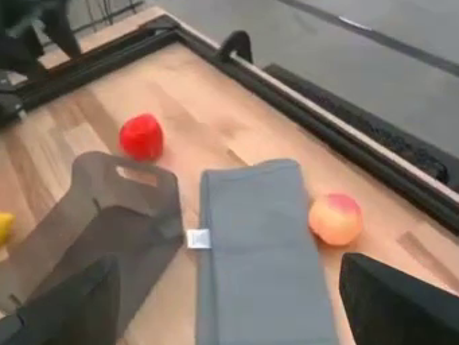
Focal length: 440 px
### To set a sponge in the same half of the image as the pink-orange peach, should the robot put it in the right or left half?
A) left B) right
B

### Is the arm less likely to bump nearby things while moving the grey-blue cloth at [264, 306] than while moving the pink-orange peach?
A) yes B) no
B

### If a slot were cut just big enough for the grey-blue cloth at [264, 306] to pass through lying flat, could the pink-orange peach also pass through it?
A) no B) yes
B

